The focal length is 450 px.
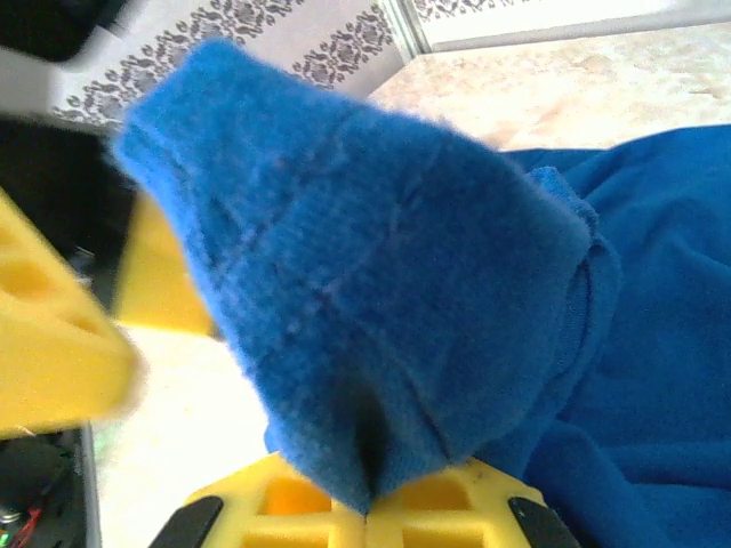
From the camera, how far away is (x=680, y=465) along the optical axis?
7.10 inches

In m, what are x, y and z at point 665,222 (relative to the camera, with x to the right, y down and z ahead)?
(0.170, -0.032, 0.253)

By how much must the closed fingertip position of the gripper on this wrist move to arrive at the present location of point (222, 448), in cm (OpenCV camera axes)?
(-11.2, 9.6, 25.4)

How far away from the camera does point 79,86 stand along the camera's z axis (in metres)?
0.58

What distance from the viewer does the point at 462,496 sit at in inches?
2.70

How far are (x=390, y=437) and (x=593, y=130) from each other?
42.6cm

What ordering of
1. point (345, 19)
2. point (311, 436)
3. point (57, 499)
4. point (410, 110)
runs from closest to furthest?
1. point (311, 436)
2. point (57, 499)
3. point (410, 110)
4. point (345, 19)

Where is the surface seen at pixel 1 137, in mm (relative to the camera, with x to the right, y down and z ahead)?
(-99, -38, 120)

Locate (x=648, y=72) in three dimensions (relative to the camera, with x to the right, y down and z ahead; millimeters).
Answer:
(269, -197, 424)

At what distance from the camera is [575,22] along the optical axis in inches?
22.30

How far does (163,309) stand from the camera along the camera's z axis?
0.15 meters

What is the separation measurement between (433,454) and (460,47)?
30.99 inches

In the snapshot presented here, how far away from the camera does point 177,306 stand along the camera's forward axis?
151mm

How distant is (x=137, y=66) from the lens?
0.61 meters

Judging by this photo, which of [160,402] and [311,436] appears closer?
[311,436]

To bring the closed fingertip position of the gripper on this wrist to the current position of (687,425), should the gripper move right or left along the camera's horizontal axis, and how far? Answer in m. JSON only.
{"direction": "right", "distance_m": 0.141}

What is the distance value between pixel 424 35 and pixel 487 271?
84.8 cm

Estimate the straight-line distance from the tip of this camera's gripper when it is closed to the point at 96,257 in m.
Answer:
0.12

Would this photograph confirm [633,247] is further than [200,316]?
Yes

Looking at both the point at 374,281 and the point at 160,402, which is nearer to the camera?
the point at 374,281

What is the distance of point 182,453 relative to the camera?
14.36 inches

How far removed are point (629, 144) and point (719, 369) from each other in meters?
0.17

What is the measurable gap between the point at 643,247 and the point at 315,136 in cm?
26.4

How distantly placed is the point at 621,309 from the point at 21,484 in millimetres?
481

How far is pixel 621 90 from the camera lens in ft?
1.39

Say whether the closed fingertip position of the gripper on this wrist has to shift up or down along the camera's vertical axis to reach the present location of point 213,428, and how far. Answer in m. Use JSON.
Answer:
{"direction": "down", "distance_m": 0.088}

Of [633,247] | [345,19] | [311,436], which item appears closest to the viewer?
[311,436]
